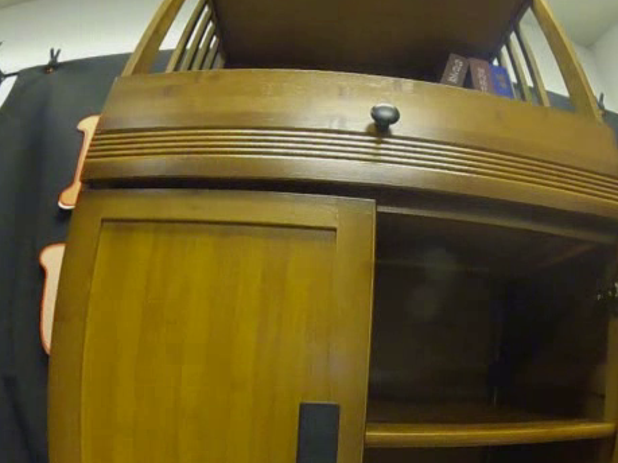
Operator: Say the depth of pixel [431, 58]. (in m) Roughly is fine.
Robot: 0.84
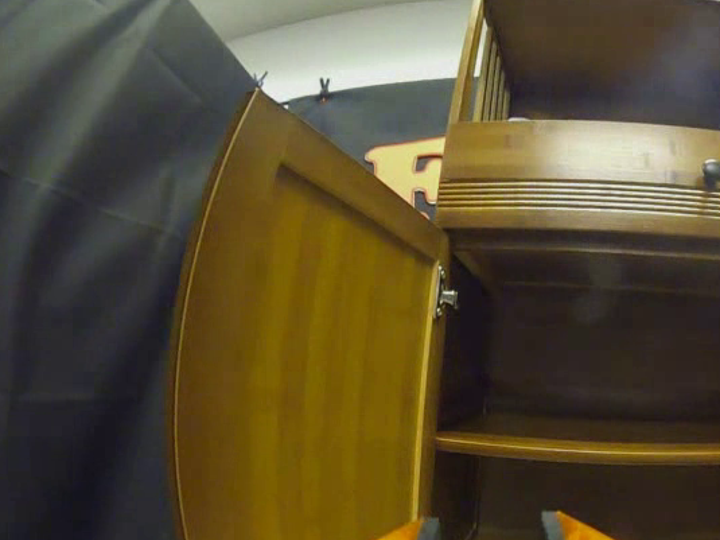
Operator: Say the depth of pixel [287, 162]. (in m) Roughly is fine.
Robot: 0.23
